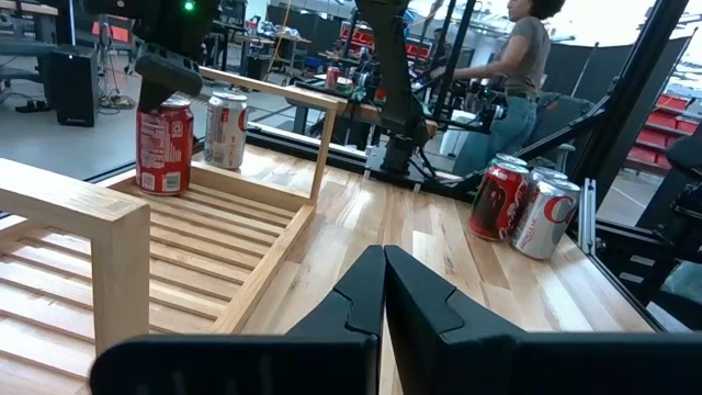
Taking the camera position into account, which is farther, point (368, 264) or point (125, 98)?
point (125, 98)

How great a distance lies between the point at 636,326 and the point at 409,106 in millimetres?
474

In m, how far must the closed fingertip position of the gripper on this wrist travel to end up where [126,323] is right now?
0.12

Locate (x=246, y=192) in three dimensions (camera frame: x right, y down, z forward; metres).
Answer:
(-0.158, -0.012, 0.526)

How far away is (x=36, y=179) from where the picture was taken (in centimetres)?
13.1

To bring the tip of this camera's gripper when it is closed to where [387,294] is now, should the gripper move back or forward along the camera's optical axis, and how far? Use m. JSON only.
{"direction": "back", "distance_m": 0.020}

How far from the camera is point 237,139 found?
1.929 ft

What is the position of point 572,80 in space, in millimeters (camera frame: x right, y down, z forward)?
(2273, -1244, 3656)

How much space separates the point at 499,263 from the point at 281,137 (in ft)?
1.78

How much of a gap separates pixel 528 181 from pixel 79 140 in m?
3.26

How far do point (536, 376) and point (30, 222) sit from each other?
17.99 inches

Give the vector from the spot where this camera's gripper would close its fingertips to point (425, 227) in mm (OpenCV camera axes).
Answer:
(107, 25, 471)

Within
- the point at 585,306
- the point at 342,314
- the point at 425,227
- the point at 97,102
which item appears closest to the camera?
the point at 342,314

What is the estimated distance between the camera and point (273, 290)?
1.174ft

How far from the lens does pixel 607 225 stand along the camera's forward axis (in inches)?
29.63

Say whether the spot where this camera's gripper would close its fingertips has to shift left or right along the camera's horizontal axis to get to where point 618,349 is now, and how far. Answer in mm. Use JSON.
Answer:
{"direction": "right", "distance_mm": 16}

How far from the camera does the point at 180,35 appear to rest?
0.35 metres

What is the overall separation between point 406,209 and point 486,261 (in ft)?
0.57

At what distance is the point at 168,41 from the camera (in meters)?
0.35

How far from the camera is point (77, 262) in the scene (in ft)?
1.06

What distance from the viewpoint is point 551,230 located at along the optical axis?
0.54 m

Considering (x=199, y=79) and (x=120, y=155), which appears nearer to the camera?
(x=199, y=79)

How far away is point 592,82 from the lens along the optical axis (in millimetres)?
3459

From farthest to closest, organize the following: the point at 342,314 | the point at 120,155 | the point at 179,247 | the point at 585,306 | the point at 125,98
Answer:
the point at 125,98, the point at 120,155, the point at 585,306, the point at 179,247, the point at 342,314

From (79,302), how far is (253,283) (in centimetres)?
13.8

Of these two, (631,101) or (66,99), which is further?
(66,99)

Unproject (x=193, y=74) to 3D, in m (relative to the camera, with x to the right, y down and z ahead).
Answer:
(-0.145, -0.115, 0.322)
